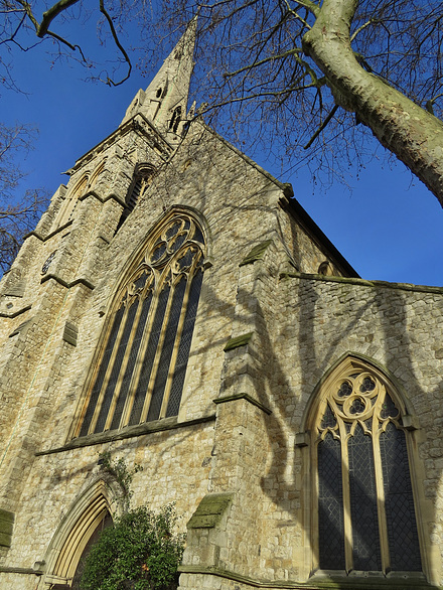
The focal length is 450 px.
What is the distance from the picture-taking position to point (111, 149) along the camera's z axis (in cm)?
2127

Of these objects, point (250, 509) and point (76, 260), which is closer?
point (250, 509)

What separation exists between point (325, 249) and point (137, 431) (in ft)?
21.4

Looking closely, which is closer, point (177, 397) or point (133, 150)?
point (177, 397)

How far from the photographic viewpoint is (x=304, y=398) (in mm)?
7262

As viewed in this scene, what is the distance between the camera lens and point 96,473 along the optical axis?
9.08 metres

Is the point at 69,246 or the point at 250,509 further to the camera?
the point at 69,246

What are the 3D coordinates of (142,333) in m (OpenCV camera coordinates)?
(-2.00, 0.98, 11.41)

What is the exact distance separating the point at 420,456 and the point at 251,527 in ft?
8.30

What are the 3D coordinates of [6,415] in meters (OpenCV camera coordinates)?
(-5.73, 3.21, 12.12)

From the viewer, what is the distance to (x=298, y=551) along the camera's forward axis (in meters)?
6.21

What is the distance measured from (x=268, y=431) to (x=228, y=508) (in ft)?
5.18

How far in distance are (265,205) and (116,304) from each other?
220 inches

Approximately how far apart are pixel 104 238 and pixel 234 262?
26.4 ft

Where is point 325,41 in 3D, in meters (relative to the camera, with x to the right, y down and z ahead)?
(1.23, -2.99, 5.25)

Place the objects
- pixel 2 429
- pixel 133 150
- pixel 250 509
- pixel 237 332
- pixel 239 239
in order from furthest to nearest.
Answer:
pixel 133 150 → pixel 2 429 → pixel 239 239 → pixel 237 332 → pixel 250 509

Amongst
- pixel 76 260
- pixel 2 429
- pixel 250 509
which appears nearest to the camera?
pixel 250 509

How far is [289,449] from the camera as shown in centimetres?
700

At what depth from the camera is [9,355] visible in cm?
1260

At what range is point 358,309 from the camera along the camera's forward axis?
750cm

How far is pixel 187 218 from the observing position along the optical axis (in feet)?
41.2

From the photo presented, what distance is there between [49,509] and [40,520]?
329mm

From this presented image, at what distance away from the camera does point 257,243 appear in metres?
9.42
